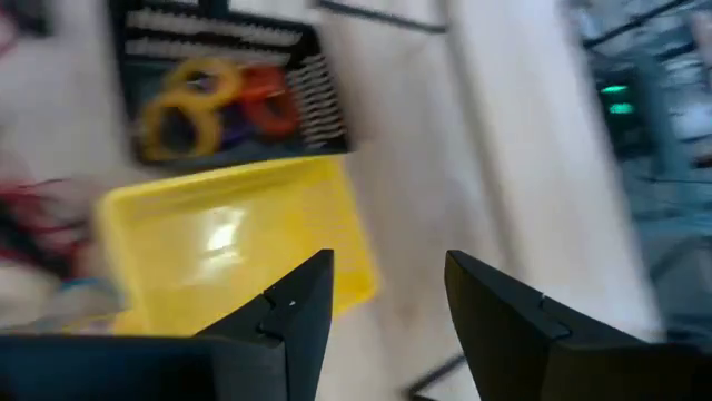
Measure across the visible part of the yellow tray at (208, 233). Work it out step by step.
Actual size ≈ 15.6 cm
Opposite edges: (113, 265), (361, 229)
Size in pixels = √((361 − 113)² + (265 − 229)²) = 251 px
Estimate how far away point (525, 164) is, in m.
0.262
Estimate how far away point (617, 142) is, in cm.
247.7
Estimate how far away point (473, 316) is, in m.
0.085
